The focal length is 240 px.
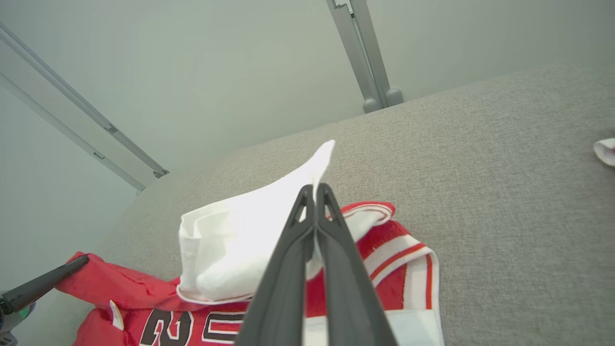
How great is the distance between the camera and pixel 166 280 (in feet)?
0.914

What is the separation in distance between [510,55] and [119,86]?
1047 millimetres

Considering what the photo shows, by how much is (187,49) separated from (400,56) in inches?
21.08

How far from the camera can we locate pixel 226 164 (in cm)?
43.6

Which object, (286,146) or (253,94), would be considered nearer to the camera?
(286,146)

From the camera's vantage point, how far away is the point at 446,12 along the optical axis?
45.2 cm

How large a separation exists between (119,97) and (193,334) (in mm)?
844

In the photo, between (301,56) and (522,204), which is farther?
(301,56)

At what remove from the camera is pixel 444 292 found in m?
0.149

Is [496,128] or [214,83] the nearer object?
[496,128]

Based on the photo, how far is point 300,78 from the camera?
0.620 m

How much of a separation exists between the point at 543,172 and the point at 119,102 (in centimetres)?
102.8

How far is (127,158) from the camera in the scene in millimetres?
902

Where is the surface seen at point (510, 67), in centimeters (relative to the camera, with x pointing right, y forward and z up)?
(43.5, 49.5, 22.1)

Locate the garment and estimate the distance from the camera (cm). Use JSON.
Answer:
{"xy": [144, 292], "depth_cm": 25.4}

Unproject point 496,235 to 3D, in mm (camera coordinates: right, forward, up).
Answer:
(127, 157, -44)

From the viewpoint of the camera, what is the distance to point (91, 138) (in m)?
0.805

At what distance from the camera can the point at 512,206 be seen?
0.164 meters

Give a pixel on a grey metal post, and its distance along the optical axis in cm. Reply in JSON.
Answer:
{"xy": [365, 58], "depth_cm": 56.1}
